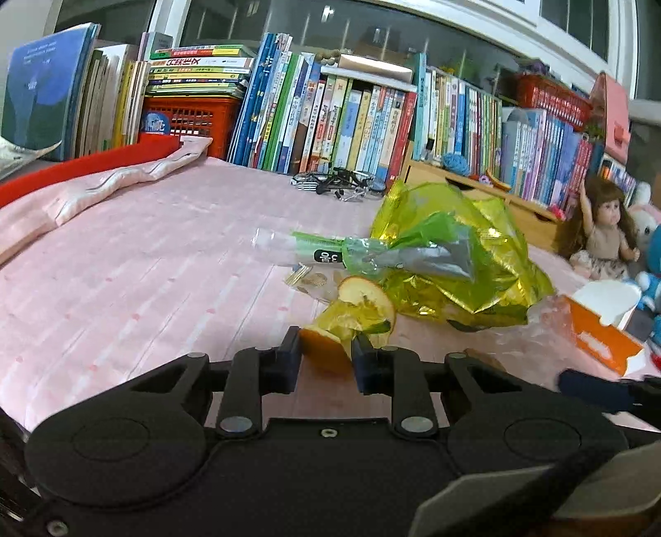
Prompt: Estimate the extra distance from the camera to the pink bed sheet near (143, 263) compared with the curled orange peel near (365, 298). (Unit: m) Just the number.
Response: 0.052

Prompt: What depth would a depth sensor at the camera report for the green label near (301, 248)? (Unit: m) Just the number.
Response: 0.243

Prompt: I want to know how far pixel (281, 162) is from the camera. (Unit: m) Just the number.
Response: 0.641

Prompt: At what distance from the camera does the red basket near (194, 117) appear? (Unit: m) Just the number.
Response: 0.558

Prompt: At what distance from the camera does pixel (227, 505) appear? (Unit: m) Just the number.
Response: 0.036

